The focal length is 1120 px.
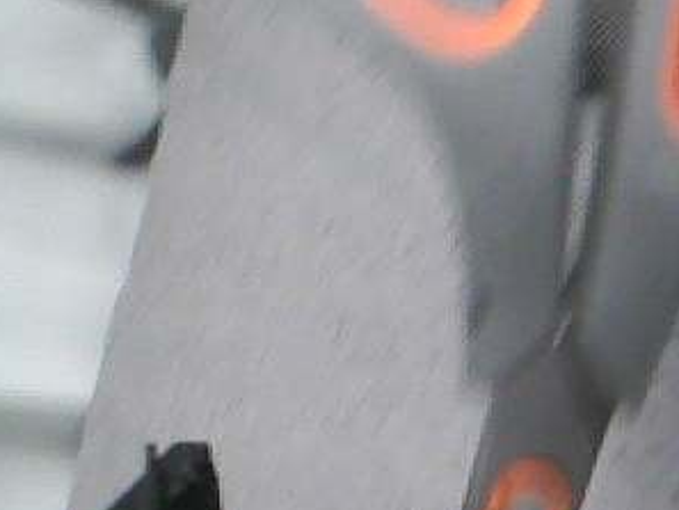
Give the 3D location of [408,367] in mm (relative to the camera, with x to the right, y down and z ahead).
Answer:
(28, 46, 468)

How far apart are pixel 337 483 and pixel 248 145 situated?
0.183 m

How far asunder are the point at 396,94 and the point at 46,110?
196 millimetres

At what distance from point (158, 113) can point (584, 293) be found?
52.8cm

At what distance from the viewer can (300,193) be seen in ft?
1.759

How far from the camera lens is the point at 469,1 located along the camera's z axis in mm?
508

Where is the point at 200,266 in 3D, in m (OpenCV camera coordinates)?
(-0.067, 0.005, 0.561)

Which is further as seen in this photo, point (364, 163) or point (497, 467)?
point (364, 163)

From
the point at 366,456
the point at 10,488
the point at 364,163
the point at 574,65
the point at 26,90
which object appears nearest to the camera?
the point at 574,65

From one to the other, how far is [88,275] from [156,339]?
0.155ft

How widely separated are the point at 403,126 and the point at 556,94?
14.87 inches

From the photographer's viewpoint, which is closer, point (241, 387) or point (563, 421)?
point (563, 421)

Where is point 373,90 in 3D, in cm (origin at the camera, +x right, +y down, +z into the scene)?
(1.6, -7.7, 52.7)

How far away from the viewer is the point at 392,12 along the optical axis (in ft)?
0.449

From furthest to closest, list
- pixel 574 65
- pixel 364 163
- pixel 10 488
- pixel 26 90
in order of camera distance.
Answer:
pixel 26 90, pixel 10 488, pixel 364 163, pixel 574 65

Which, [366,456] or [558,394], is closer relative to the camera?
[558,394]

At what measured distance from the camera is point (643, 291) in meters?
0.140

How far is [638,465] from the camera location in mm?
395

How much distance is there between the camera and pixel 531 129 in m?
0.136

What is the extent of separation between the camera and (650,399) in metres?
0.399

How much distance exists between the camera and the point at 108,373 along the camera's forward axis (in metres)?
0.577

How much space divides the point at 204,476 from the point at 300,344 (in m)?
0.402

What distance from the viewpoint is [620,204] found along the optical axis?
0.137m
